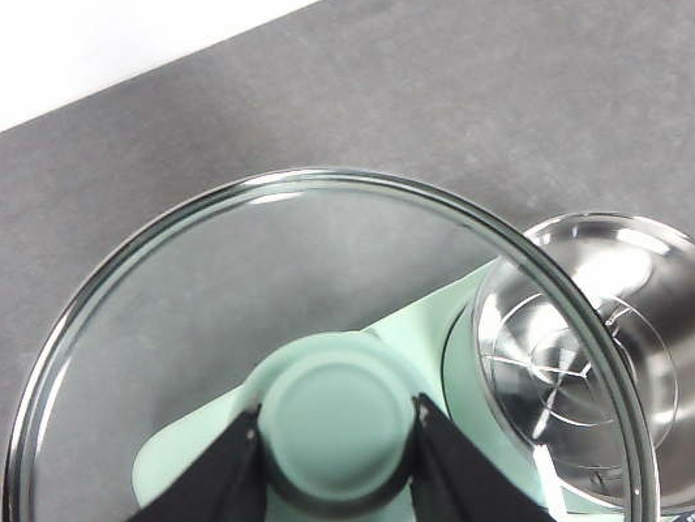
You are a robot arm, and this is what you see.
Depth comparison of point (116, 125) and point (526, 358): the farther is point (116, 125).
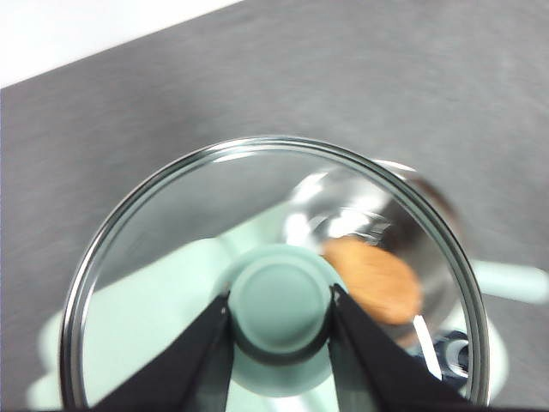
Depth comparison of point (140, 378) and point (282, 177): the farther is point (282, 177).
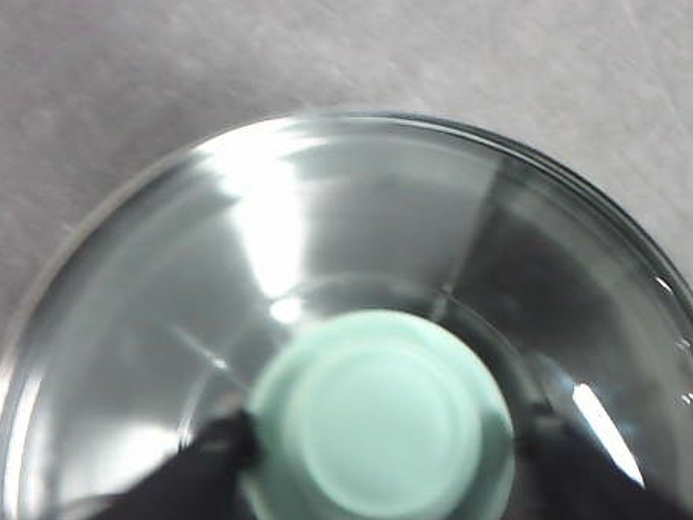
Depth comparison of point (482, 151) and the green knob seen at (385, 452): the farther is point (482, 151).
